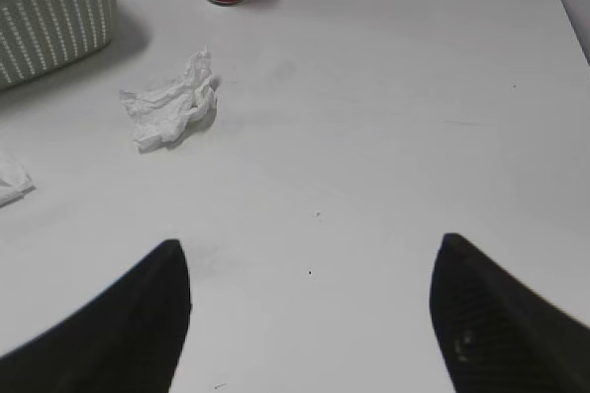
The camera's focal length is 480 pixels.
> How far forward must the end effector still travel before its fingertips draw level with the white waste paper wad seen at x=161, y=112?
0.333 meters
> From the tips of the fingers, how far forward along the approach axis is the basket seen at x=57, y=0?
0.360 meters
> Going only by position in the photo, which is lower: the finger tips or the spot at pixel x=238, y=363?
the spot at pixel x=238, y=363
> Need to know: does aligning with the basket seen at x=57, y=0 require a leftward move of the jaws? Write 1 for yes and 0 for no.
1
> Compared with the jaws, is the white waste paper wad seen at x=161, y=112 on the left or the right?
left
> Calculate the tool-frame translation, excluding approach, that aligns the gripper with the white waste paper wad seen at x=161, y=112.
left: 0.133 meters, then down: 0.058 meters
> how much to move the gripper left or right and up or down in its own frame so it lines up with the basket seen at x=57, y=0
left: 0.217 meters, then up: 0.036 meters
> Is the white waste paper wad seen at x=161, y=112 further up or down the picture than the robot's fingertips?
up
